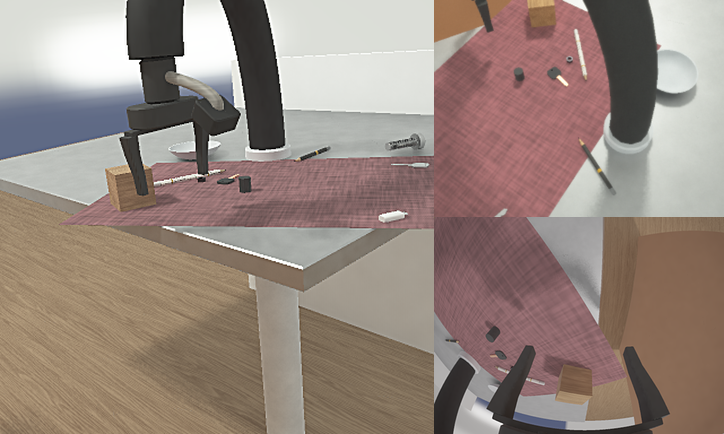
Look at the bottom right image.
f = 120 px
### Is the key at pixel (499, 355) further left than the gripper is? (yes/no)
yes

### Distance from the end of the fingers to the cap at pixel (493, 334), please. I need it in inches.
~5.8 inches

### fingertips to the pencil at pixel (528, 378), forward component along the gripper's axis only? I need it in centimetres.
~4.9 centimetres

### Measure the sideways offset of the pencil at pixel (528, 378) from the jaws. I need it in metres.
0.125 metres to the left

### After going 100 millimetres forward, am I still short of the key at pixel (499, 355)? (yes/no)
no

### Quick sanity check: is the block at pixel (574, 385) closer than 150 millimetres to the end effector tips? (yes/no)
yes

